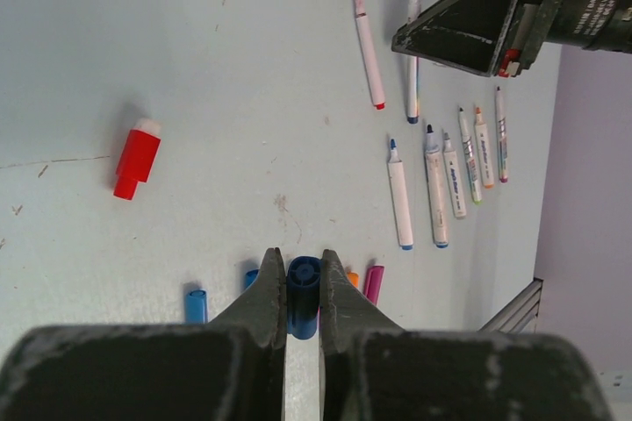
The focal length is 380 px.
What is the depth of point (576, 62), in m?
0.640
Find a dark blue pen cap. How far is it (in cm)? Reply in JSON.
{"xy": [302, 280], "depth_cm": 11.5}
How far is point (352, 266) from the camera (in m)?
0.329
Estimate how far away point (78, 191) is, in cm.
17.6
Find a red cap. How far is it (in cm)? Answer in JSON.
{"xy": [142, 144], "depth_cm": 18.0}
